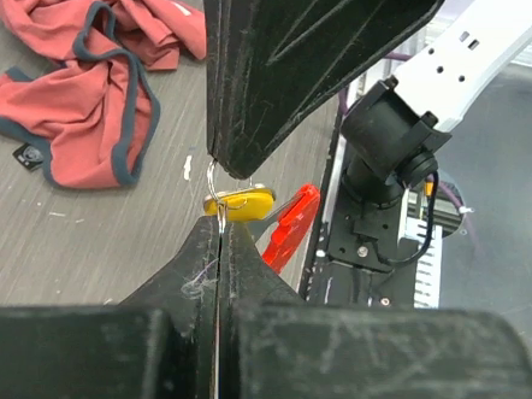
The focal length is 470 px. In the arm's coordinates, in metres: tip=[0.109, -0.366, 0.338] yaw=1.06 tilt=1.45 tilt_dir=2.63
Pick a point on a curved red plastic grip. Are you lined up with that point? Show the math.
Curved red plastic grip: at (294, 223)
Going straight down, the gripper lands at: (215, 388)
Offset right in the image ≈ 0.033 m
Offset up in the image ≈ 0.027 m
Image right, in the arm's axes = (cos(yaw), sin(yaw)) = (cos(1.06), sin(1.06)) = (0.489, 0.872)
Image up, in the arm's axes = (-sin(yaw), cos(yaw)) = (-0.872, 0.489)
Move = offset right × image right + offset up × image up = 0.033 × (0.489, 0.872) + 0.027 × (-0.872, 0.489) = (-0.007, 0.042) m
Goal = tip + move = (0.109, -0.366) + (-0.007, 0.042) = (0.102, -0.324) m
Distance to move = √((-0.007)² + 0.042²) = 0.043 m
Lined up (within 0.02 m)? 0.043 ≥ 0.02, so no
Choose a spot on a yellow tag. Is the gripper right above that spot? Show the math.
Yellow tag: at (249, 205)
Going straight down, the gripper lands at: (215, 388)
Offset right in the image ≈ 0.011 m
Offset up in the image ≈ 0.009 m
Image right, in the arm's axes = (cos(yaw), sin(yaw)) = (cos(1.06), sin(1.06)) = (0.489, 0.872)
Image up, in the arm's axes = (-sin(yaw), cos(yaw)) = (-0.872, 0.489)
Move = offset right × image right + offset up × image up = 0.011 × (0.489, 0.872) + 0.009 × (-0.872, 0.489) = (-0.002, 0.014) m
Goal = tip + move = (0.109, -0.366) + (-0.002, 0.014) = (0.107, -0.352) m
Distance to move = √((-0.002)² + 0.014²) = 0.014 m
Lined up (within 0.02 m)? 0.014 < 0.02, so yes
